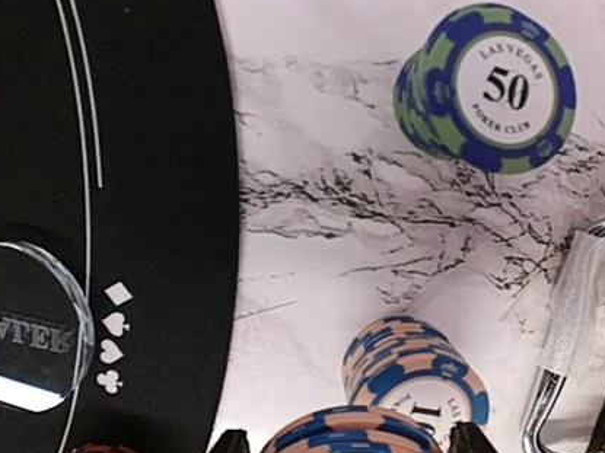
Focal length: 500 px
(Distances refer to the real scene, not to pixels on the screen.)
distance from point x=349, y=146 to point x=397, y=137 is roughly 16 millimetres
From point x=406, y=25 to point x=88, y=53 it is 107 millimetres.
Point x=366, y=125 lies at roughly 160 millimetres from the camera.
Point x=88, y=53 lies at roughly 150 millimetres from the camera.
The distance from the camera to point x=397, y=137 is 161 millimetres.
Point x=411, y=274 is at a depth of 166 millimetres.
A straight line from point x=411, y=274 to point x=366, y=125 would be 52 millimetres long.
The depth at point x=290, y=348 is 167 millimetres.
